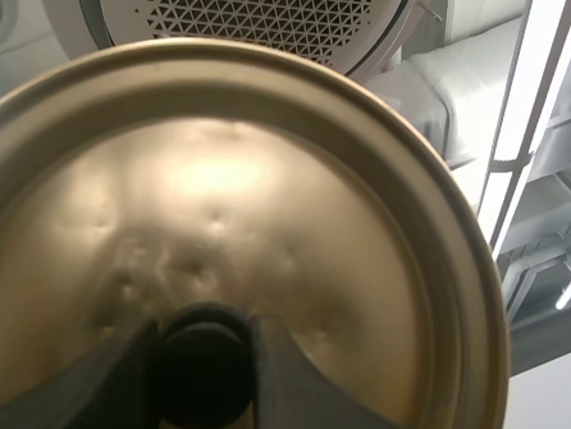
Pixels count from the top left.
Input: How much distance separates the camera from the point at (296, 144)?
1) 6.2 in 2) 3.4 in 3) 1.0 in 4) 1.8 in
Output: 1) 6.2 in
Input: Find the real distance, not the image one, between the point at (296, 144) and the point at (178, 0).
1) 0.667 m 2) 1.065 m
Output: 2) 1.065 m
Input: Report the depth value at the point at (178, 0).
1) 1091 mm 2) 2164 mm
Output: 1) 1091 mm
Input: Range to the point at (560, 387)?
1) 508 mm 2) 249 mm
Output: 1) 508 mm
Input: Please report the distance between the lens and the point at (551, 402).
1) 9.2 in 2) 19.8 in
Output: 2) 19.8 in
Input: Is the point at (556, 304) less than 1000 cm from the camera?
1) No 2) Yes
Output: 2) Yes
